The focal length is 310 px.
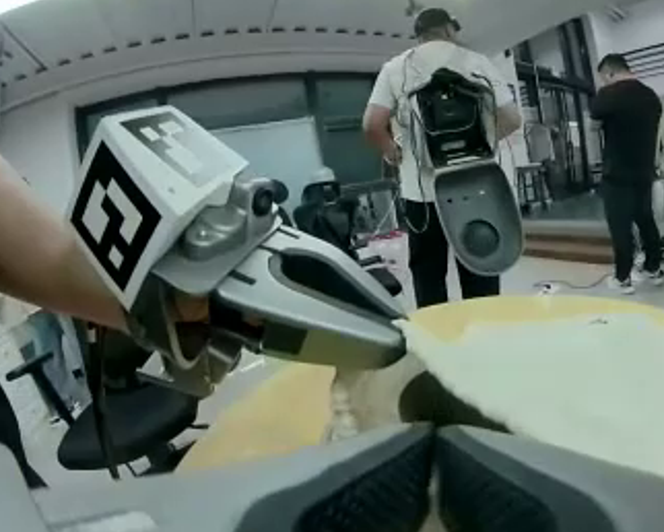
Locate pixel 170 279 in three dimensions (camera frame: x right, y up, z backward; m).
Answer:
(-0.077, -0.006, -0.150)

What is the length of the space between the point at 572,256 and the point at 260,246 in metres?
3.353

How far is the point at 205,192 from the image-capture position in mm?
155

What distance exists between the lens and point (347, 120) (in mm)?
3886

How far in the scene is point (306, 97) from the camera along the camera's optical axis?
3726 millimetres

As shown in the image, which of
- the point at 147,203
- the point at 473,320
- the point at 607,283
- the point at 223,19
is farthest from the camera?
the point at 223,19

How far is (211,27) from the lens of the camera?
109.71 inches

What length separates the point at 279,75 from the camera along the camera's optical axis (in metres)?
3.607

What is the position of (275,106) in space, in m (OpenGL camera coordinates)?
(-0.746, 1.888, -3.652)

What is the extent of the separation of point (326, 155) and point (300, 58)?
118.9 cm

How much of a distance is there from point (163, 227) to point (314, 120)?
13.312 ft

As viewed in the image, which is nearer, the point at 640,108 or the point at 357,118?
the point at 640,108

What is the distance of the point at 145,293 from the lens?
0.506 ft

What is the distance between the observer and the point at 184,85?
3.362 m

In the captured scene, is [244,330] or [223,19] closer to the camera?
[244,330]

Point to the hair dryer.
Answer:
[434,403]

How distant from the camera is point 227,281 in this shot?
0.164m

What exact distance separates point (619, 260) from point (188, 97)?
4.493m
